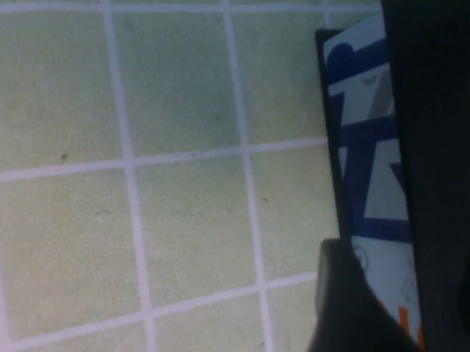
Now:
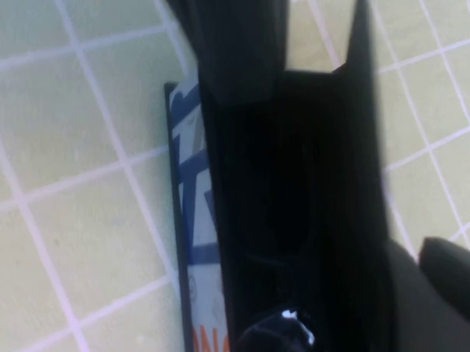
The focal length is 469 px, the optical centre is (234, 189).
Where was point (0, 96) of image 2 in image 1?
[251, 37]
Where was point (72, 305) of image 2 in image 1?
[264, 268]
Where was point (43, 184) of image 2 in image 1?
[267, 138]
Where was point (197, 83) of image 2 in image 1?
moved
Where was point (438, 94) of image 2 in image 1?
out of view
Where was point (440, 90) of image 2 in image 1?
out of view
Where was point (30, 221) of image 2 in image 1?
[248, 173]
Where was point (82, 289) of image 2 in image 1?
[276, 254]
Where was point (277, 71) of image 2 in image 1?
moved
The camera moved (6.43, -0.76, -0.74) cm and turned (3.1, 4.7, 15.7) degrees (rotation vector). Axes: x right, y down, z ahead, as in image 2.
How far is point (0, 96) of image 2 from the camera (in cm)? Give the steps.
Match in image 1: (251, 37)
Lens distortion: small
With the camera's turn undone = (251, 37) rotated by (-3.1, -4.7, -15.7) degrees = (175, 70)
Parallax in x = 175 - 0 = 175 px
Pixels from centre = 175 - 234 = -59 px
Depth = (focal length × move right - pixels from centre × move ahead) / parallax = (469 × 6.43 - (-59) × (-0.74)) / 175 = (3015.67 - 43.66) / 175 = 2972.01 / 175 = 17.0 cm
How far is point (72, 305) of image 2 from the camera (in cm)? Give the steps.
Match in image 1: (264, 268)
Lens distortion: small
With the camera's turn undone = (264, 268) rotated by (-3.1, -4.7, -15.7) degrees = (250, 288)
Parallax in x = 250 - 72 = 178 px
Pixels from centre = 250 - 234 = 16 px
Depth = (focal length × move right - pixels from centre × move ahead) / parallax = (469 × 6.43 - 16 × (-0.74)) / 178 = (3015.67 - (-11.84)) / 178 = 3027.51 / 178 = 17.0 cm
